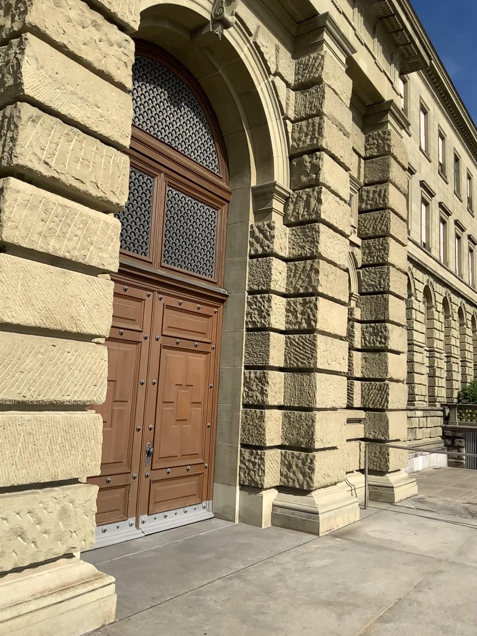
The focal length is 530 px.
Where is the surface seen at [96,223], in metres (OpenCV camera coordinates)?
(-1.05, -0.65, 3.94)

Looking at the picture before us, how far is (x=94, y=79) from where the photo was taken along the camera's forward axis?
4.00 m

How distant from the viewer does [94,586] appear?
144 inches

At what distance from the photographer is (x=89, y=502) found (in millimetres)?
3791

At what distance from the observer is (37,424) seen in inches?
138

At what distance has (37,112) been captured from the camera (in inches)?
141

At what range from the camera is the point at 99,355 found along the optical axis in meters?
3.97

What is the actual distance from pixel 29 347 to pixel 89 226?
100cm

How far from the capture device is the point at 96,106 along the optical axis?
3.98 metres

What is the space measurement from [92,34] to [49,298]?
2.08 meters

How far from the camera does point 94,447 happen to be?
12.7 feet

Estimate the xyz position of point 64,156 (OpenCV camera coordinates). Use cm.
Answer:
(-122, -109, 372)

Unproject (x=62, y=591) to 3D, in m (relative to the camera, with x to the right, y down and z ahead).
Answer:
(-1.16, 1.86, 3.51)

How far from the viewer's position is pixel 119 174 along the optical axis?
4.07 meters
